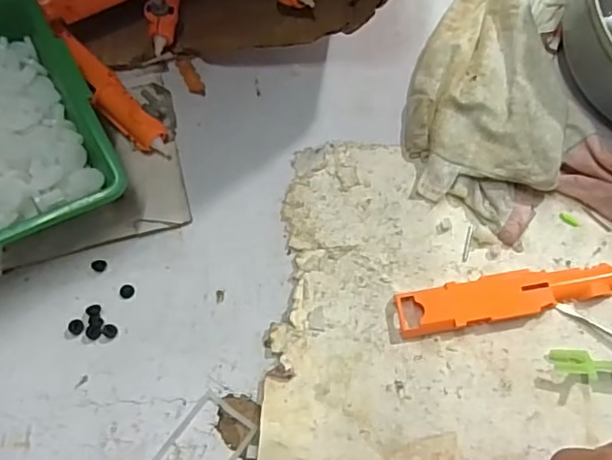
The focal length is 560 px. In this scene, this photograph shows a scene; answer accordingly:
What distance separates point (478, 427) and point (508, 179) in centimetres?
13.1

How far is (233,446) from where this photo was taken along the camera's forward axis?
278mm

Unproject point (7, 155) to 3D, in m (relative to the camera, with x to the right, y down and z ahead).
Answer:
(-0.143, -0.036, 0.285)

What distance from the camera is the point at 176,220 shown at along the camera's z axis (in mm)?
315

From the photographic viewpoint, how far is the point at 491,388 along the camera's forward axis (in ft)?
0.918

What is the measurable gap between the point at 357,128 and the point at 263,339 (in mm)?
133

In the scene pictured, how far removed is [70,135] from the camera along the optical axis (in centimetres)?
30.2

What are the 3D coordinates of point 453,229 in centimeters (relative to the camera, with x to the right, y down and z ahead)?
(8.3, 0.0, 30.9)

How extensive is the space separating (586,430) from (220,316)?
0.194m

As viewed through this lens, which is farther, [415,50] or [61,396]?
[415,50]

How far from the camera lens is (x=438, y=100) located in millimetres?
319

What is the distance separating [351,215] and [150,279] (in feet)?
0.370

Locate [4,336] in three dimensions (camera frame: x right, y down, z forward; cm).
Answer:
(-15.2, 5.4, 30.1)

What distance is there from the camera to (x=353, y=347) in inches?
11.37

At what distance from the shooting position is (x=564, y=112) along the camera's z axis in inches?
11.92

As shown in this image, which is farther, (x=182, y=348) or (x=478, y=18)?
(x=478, y=18)

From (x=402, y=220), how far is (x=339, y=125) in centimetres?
6.9

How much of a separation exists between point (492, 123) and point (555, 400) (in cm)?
15.0

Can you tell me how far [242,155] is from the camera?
12.96 inches

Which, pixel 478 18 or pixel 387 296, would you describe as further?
pixel 478 18

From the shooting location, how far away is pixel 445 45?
0.331 metres
